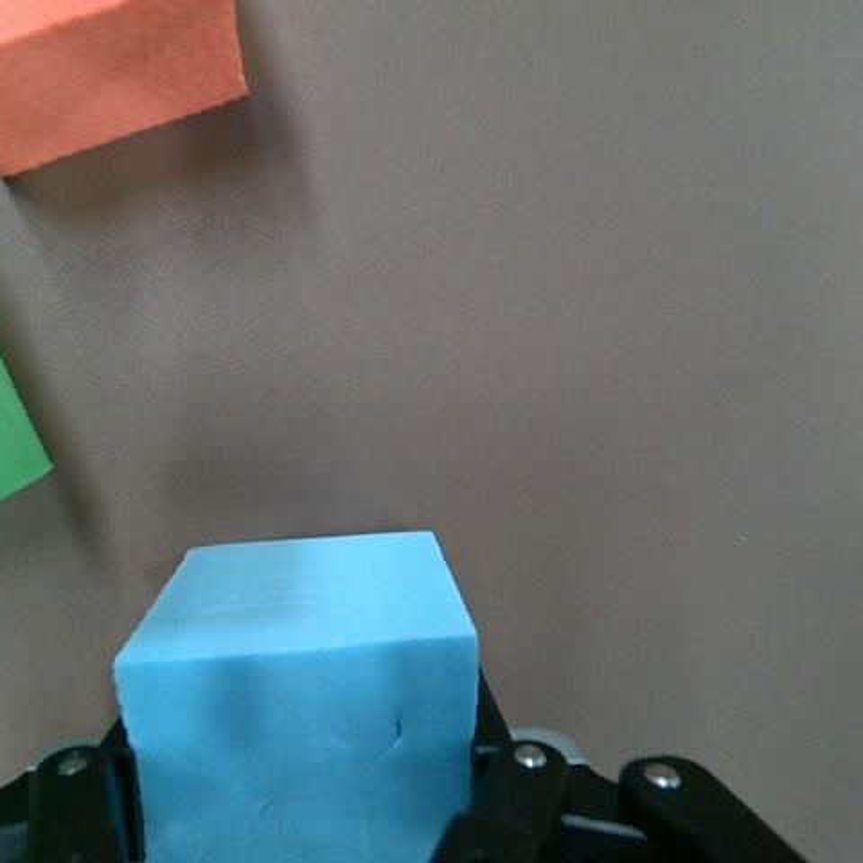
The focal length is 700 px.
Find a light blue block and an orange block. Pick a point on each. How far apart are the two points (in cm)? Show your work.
Light blue block: at (297, 678), depth ≈ 11.5 cm
Orange block: at (13, 85), depth ≈ 11.3 cm
Difference across the image ≈ 10.8 cm
Depth difference = 11.5 − 11.3 = 0.2 cm
Total distance = √(difference across the image² + depth difference²) = √(10.8² + 0.2²) = 10.8 cm
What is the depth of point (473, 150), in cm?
16.3
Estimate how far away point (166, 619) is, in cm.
13.0
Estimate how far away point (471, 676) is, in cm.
11.7
